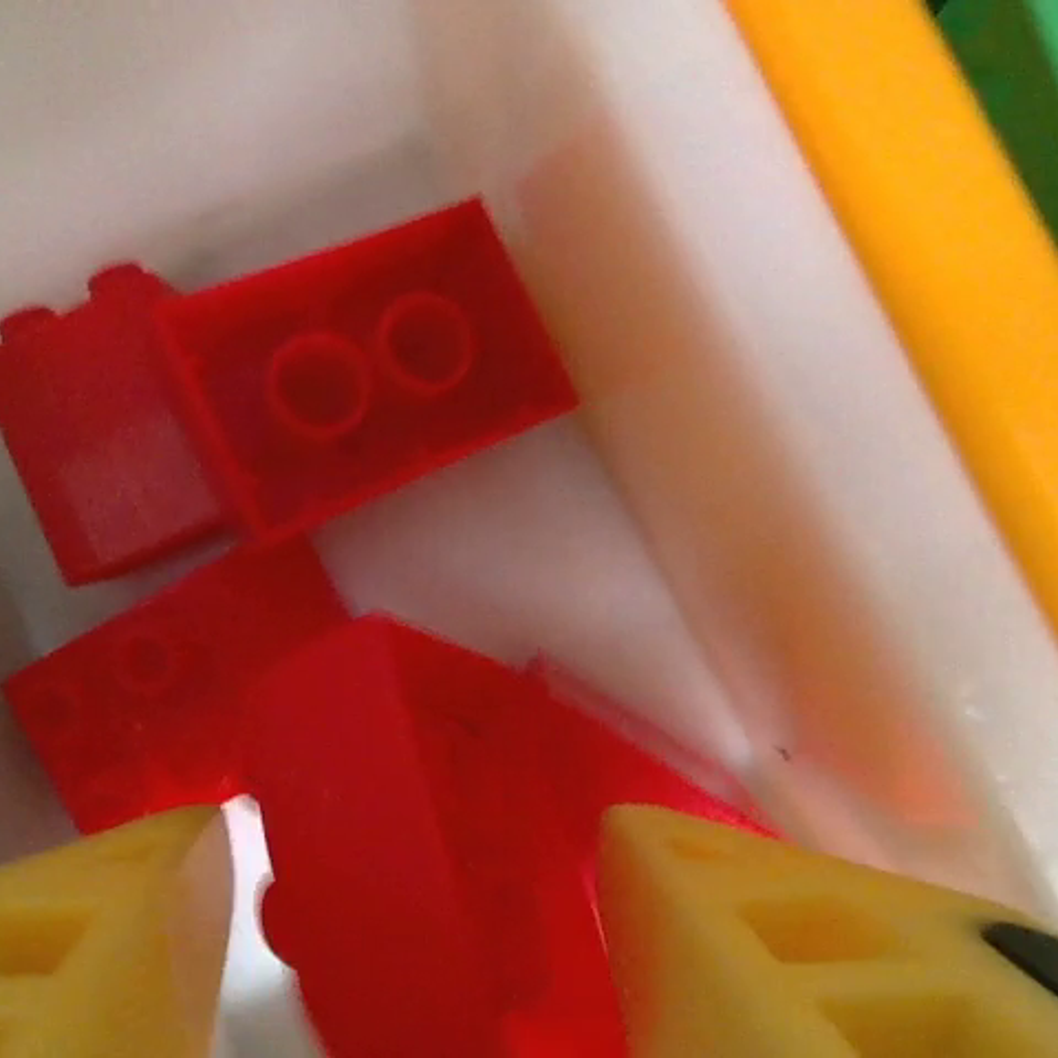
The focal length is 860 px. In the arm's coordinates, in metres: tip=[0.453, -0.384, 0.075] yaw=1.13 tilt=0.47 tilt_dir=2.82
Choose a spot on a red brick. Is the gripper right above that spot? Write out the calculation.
Red brick: pixel (419, 951)
Spot straight below the gripper: (420, 844)
Error right in the image ~ 0.000 m
Error up in the image ~ -0.005 m
Image right, in the arm's axes = (cos(yaw), sin(yaw)) = (cos(1.13), sin(1.13)) = (0.427, 0.904)
Image up, in the arm's axes = (-sin(yaw), cos(yaw)) = (-0.904, 0.427)
Move = error right * image right + error up * image up = 0.000 * (0.427, 0.904) + (-0.005) * (-0.904, 0.427) = (0.005, -0.002) m
New position = tip + move = (0.453, -0.384) + (0.005, -0.002) = (0.458, -0.386) m
Distance to move = sqrt(0.005**2 + (-0.002)**2) = 0.005 m
Lined up (within 0.02 m)? 0.005 < 0.02, so yes
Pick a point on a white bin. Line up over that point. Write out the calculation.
White bin: pixel (662, 375)
Spot straight below the gripper: (420, 844)
Error right in the image ~ 0.025 m
Error up in the image ~ 0.050 m
Image right, in the arm's axes = (cos(yaw), sin(yaw)) = (cos(1.13), sin(1.13)) = (0.427, 0.904)
Image up, in the arm's axes = (-sin(yaw), cos(yaw)) = (-0.904, 0.427)
Move = error right * image right + error up * image up = 0.025 * (0.427, 0.904) + 0.050 * (-0.904, 0.427) = (-0.035, 0.044) m
New position = tip + move = (0.453, -0.384) + (-0.035, 0.044) = (0.418, -0.340) m
Distance to move = sqrt((-0.035)**2 + 0.044**2) = 0.056 m
Lined up before moving (within 0.02 m)? 0.056 >= 0.02, so no
